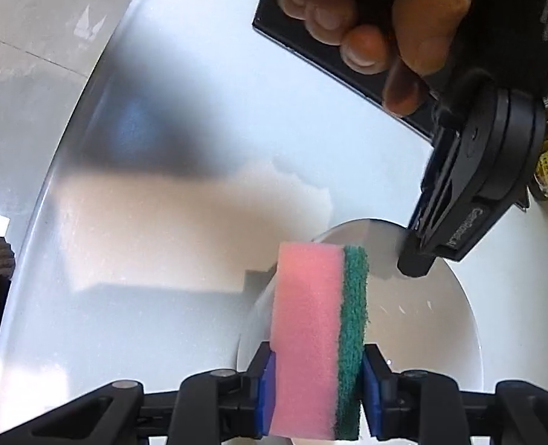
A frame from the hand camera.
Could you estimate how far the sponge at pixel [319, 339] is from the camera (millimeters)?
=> approx. 132 millimeters
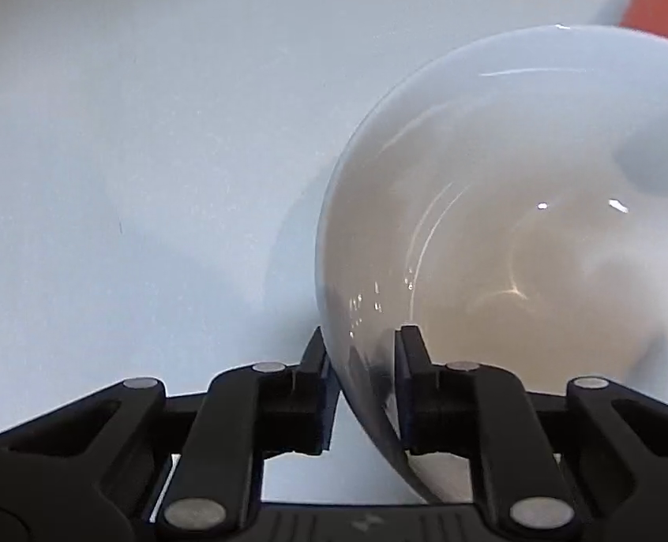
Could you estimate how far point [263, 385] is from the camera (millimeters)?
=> approx. 102 millimeters
